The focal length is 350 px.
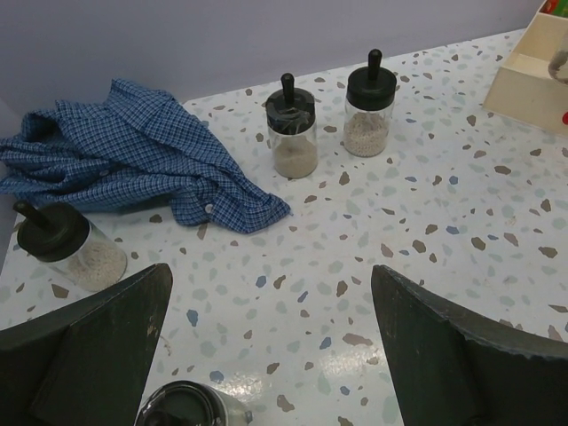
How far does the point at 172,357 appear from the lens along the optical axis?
37.8cm

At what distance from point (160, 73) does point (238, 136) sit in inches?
7.12

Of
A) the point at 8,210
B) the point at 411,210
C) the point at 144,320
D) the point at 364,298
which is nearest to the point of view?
the point at 144,320

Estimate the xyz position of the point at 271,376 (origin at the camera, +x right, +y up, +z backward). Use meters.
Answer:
(-0.019, -0.167, -0.358)

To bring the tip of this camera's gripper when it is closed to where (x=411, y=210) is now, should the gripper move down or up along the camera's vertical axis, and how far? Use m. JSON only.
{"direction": "up", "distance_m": 0.031}

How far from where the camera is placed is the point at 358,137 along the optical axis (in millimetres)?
483

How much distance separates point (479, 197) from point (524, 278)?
11.6cm

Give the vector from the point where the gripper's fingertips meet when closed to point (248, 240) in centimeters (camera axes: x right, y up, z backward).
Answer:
(-4.6, -0.8, -30.2)

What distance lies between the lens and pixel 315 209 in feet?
1.53

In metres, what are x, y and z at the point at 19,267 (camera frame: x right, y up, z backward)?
(-0.364, -0.070, -0.461)

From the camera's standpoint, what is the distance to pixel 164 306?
138 mm

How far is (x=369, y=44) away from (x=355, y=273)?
0.45 m

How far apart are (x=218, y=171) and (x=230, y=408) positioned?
27.1 centimetres

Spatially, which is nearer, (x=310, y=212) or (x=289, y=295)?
(x=289, y=295)

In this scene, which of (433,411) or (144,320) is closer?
(433,411)

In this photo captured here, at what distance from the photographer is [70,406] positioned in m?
0.08

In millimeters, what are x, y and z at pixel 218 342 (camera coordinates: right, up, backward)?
(-78, -140, -382)

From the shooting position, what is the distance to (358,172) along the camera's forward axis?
0.49 m

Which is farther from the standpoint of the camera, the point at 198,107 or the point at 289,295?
the point at 198,107

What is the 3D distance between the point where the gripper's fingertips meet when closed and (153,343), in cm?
5.2

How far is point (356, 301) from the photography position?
393 mm

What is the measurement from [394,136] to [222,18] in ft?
1.07

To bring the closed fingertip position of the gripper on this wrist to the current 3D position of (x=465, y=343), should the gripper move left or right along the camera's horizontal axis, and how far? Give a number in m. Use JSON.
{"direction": "right", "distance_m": 0.046}

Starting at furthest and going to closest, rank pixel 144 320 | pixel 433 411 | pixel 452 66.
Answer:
pixel 452 66 > pixel 144 320 > pixel 433 411

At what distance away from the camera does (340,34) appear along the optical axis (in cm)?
60.5

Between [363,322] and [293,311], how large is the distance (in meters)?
0.08

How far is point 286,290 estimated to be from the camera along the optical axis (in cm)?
40.8
